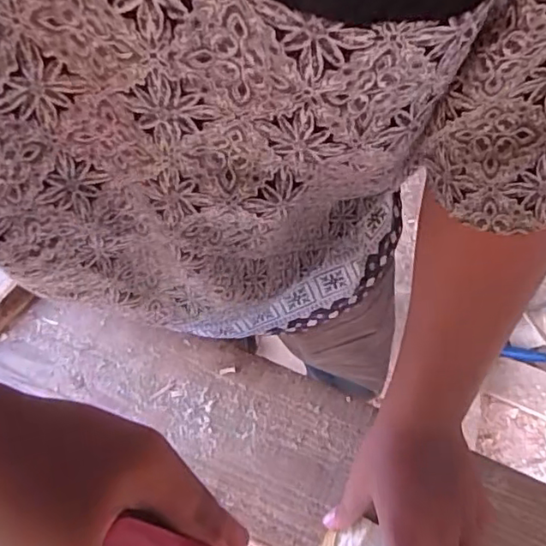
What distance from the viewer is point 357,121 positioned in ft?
0.691

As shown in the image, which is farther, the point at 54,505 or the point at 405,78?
the point at 54,505

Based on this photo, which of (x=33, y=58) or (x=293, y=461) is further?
(x=293, y=461)

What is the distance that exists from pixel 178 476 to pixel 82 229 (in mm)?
125

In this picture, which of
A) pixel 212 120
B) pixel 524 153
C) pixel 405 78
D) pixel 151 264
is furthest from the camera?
pixel 151 264

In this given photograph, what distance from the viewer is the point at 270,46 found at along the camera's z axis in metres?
0.180

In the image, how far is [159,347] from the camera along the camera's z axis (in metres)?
0.570

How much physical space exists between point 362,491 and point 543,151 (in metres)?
0.291

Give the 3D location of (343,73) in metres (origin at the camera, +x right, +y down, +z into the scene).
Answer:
(0.021, -0.059, 0.183)

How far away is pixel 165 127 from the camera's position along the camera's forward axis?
218mm

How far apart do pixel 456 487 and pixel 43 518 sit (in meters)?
0.301

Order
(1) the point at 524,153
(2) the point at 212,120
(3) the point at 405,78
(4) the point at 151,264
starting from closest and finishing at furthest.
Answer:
(3) the point at 405,78 < (2) the point at 212,120 < (1) the point at 524,153 < (4) the point at 151,264

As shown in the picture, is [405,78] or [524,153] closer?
[405,78]

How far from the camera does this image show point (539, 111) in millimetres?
241

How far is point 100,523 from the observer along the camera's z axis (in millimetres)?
215

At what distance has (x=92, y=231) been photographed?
0.949 ft

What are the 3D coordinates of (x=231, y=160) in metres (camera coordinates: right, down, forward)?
(-0.017, -0.045, 0.245)

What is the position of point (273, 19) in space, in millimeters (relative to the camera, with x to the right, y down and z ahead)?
(0, -69, 170)

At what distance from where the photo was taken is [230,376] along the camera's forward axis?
549mm

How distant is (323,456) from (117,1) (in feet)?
1.388

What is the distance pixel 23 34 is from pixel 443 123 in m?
0.163

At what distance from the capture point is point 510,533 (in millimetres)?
458
